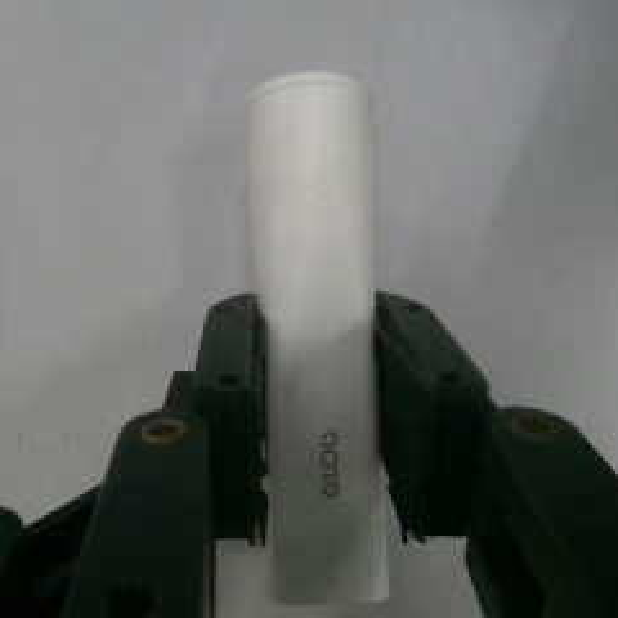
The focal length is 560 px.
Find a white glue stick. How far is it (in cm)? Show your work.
Location: (315, 233)
Opposite edges: (268, 339), (371, 336)
Span in pixels = √((371 − 268)² + (339 − 336)²) = 103 px
Actual span ≈ 1.5 cm
Distance = focal length × actual span ÷ span in pixels = 560 × 1.5 ÷ 103 = 8.2 cm
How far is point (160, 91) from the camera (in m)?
0.127
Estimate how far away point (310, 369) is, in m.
0.082
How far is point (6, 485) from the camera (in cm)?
11.1
